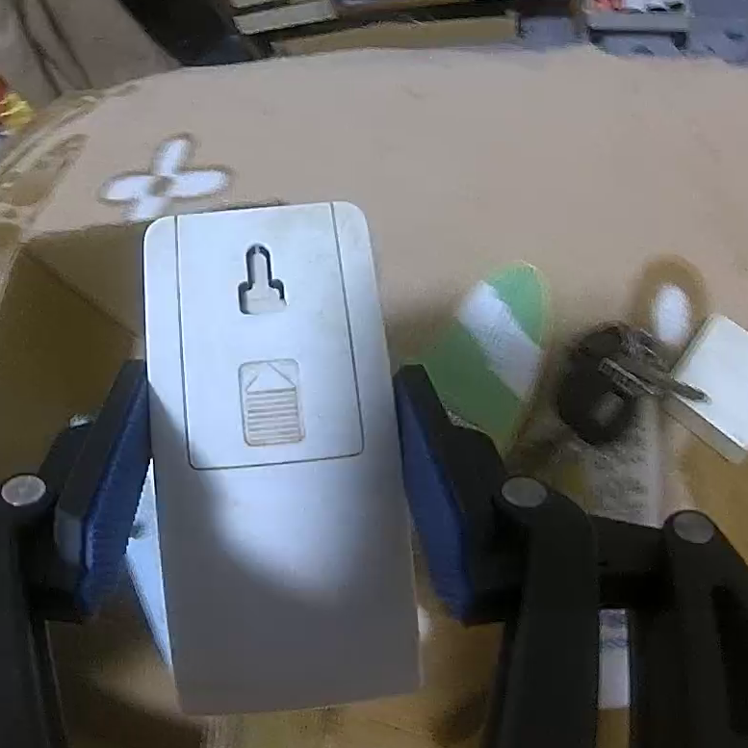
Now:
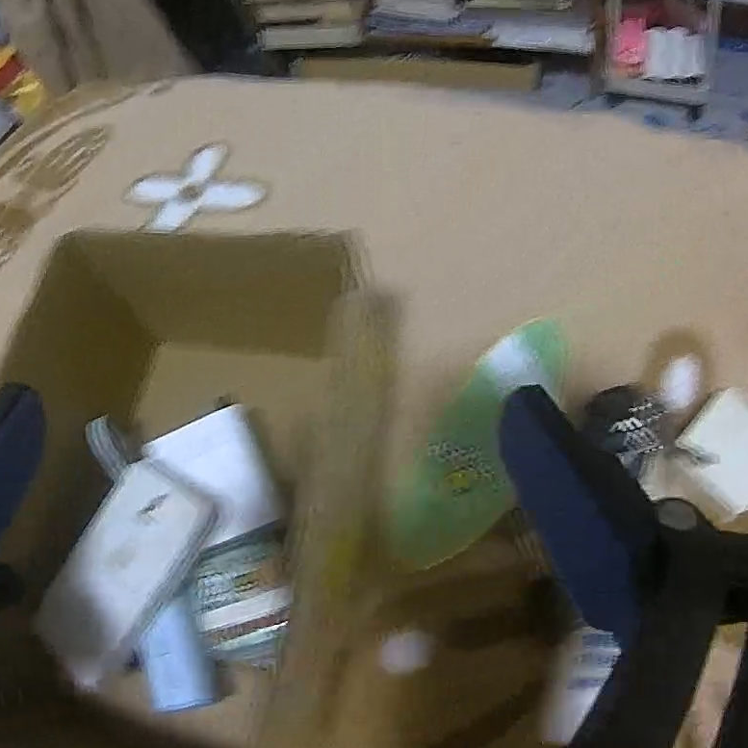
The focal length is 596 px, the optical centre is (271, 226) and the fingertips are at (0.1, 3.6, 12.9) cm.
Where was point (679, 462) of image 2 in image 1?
[672, 403]
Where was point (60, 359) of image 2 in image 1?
[45, 366]
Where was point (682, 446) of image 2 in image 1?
[669, 386]
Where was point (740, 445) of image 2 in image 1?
[737, 378]
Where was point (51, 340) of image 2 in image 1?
[36, 349]
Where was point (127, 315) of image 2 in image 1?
[105, 314]
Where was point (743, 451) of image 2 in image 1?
[741, 385]
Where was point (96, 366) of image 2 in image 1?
[77, 368]
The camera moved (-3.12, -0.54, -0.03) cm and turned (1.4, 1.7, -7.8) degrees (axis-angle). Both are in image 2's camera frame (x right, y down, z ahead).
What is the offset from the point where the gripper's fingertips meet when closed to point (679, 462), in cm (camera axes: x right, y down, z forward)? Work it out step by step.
Same point in image 1: (672, 403)
Lens distortion: too large to triangulate
Depth ≈ 20.6 cm
Right of the camera ≈ 18.4 cm
Down from the camera ≈ 10.7 cm
Offset = (right, down, depth) - fingertips = (18.4, 10.7, 20.6) - (0.1, 3.6, 12.9) = (18.3, 7.1, 7.7) cm
Between the fingers? no
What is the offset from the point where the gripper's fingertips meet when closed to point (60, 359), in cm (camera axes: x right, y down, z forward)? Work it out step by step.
Same point in image 1: (45, 366)
Lens distortion: too large to triangulate
Depth ≈ 26.8 cm
Right of the camera ≈ -10.1 cm
Down from the camera ≈ 6.4 cm
Offset = (right, down, depth) - fingertips = (-10.1, 6.4, 26.8) - (0.1, 3.6, 12.9) = (-10.2, 2.8, 13.9) cm
Between the fingers? no
